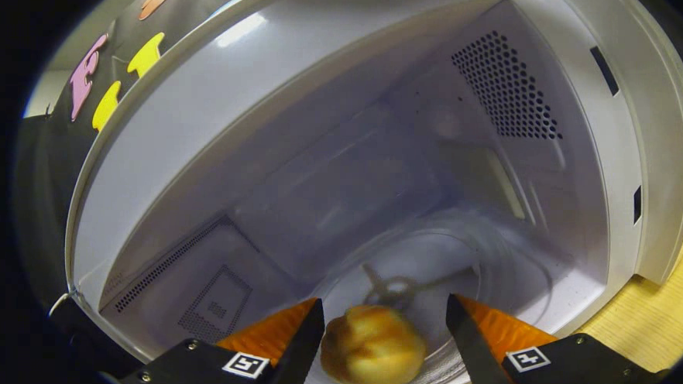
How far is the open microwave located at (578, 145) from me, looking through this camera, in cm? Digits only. 6.5
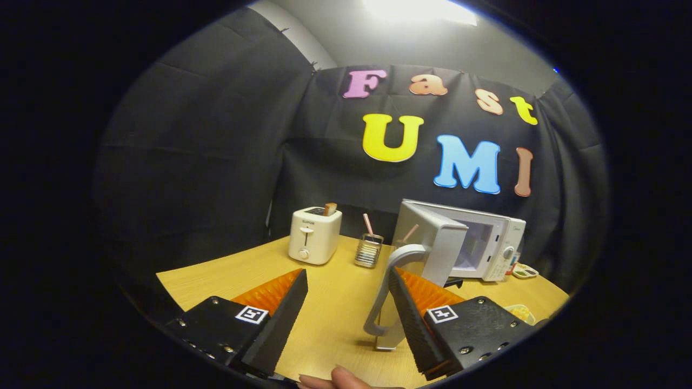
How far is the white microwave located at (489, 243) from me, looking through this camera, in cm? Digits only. 38.9
